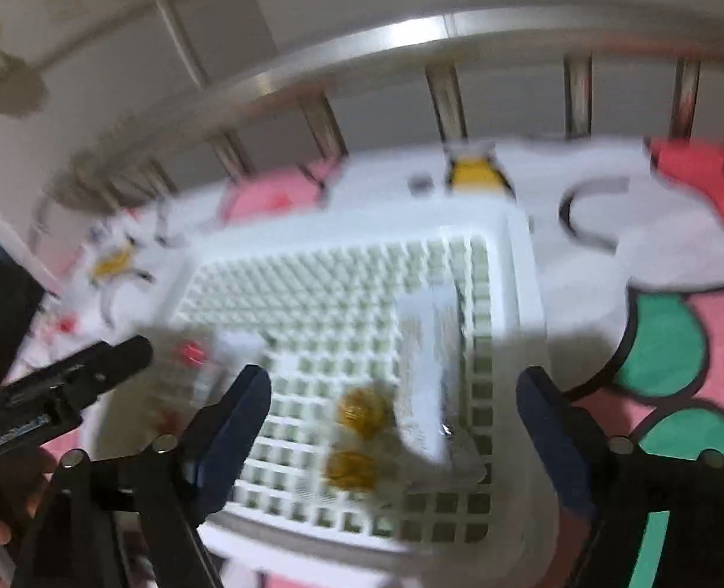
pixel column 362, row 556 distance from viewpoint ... 14.4 cm.
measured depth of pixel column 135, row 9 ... 55.7 cm.
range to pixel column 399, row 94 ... 33.1 cm.
